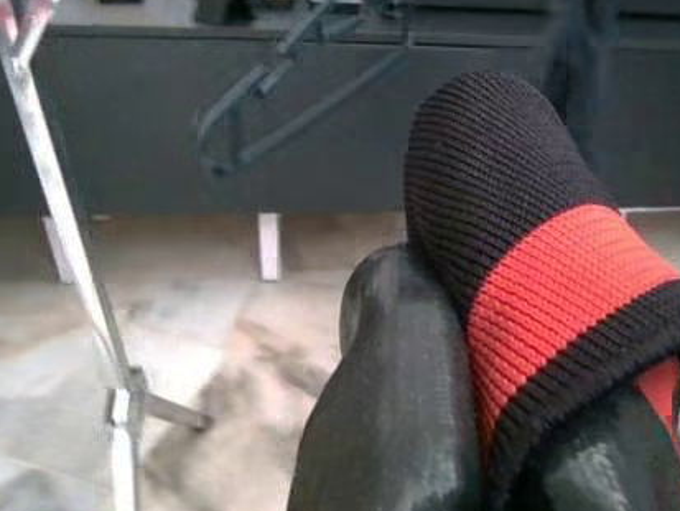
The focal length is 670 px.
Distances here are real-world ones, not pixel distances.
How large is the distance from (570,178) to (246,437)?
3.464ft

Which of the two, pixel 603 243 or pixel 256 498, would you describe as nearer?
pixel 603 243

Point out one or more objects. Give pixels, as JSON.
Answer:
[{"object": "red band", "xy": [549, 257]}, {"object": "empty black hanger", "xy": [300, 48]}]

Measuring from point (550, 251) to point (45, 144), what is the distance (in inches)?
25.27

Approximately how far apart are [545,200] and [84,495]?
1.054 metres

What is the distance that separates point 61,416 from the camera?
1.110m

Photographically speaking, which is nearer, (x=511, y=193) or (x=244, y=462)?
(x=511, y=193)

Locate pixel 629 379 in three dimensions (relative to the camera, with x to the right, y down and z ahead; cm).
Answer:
(2.7, 1.1, 5.9)

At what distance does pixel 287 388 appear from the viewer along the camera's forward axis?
1157mm

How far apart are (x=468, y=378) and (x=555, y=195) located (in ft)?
0.075

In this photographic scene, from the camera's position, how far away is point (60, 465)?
1.033 meters

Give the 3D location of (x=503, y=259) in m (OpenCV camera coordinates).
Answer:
(0.017, 0.000, 0.069)

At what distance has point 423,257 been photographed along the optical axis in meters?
0.087

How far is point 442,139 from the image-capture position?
0.271 ft

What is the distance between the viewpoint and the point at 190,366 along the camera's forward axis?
3.932ft

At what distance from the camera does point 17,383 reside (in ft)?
3.826

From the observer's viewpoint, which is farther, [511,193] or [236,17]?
[236,17]

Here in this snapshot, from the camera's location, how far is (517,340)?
0.063 metres
